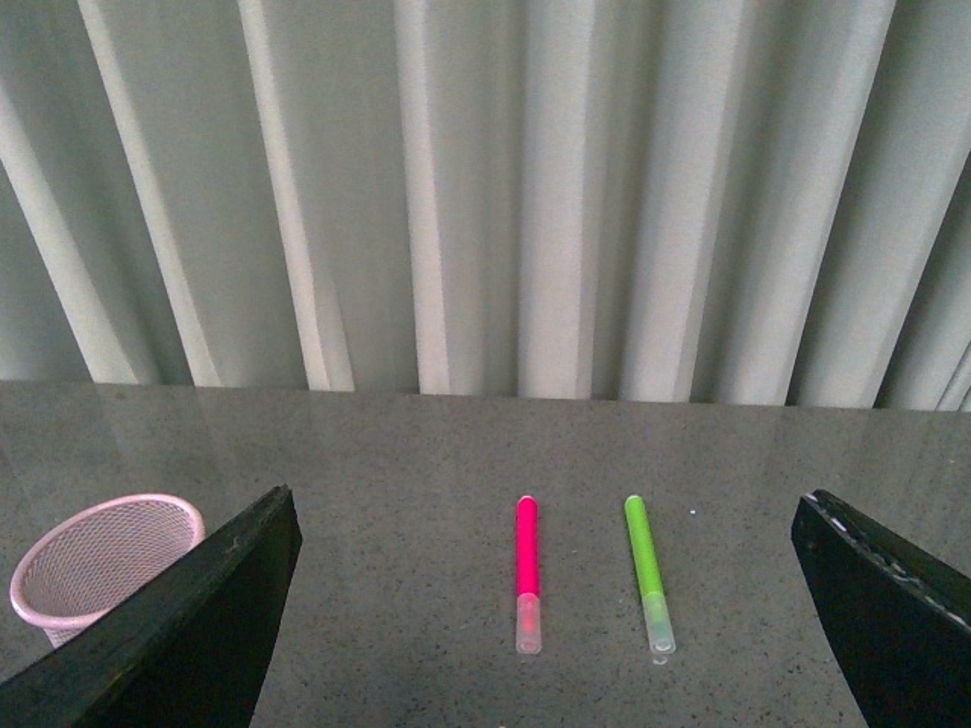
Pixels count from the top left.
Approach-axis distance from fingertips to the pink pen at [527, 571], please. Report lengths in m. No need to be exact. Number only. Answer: 0.22
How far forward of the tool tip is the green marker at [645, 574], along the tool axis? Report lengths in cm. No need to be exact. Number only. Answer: 22
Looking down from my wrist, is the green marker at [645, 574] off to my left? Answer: No.
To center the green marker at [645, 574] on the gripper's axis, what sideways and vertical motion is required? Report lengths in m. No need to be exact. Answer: right 0.10, down 0.27
